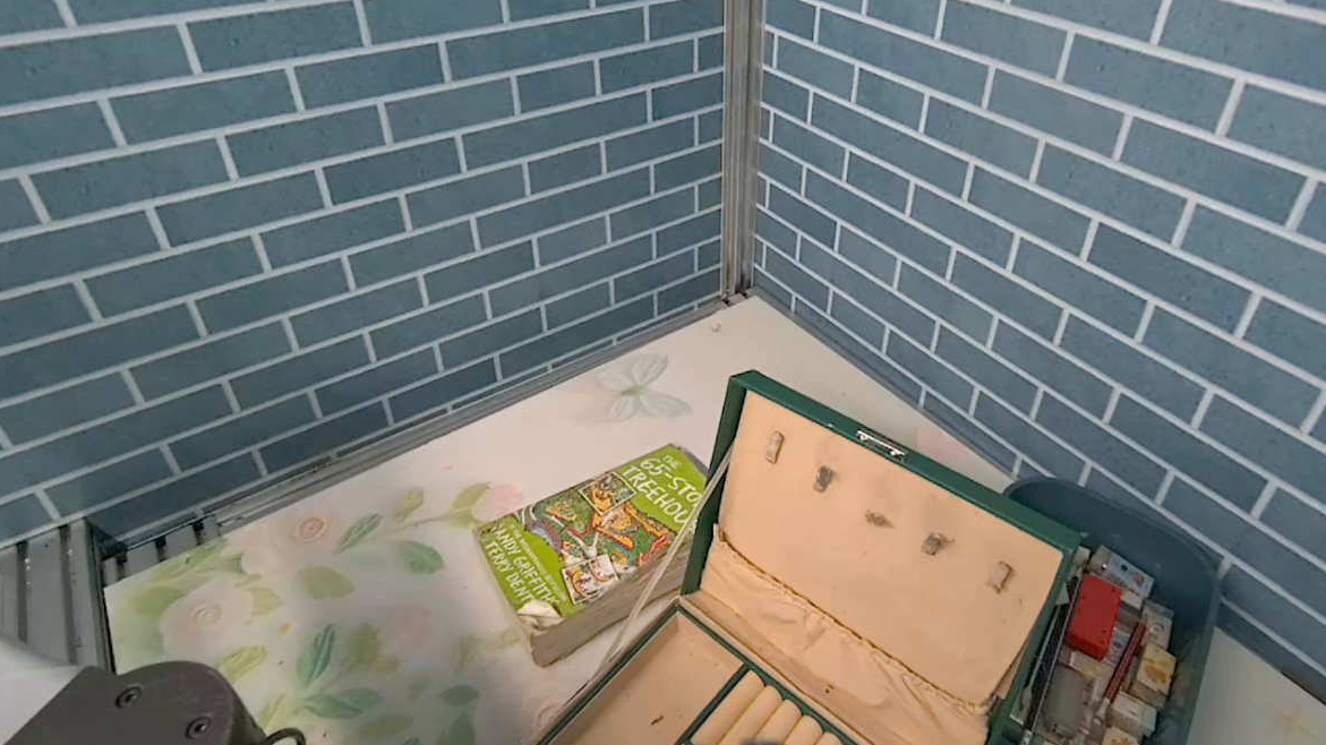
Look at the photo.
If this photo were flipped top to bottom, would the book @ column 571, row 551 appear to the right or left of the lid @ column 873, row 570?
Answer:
Left
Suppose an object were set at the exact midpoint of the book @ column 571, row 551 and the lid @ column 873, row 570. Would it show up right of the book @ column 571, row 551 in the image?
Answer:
Yes
